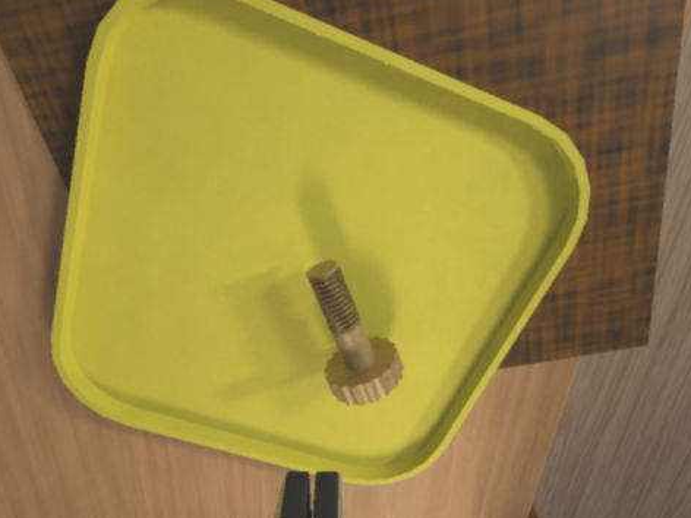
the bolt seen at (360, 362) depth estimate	21 cm
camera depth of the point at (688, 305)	108 cm
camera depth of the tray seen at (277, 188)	21 cm
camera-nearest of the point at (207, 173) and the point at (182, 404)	The point at (207, 173)
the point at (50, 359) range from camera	25 cm
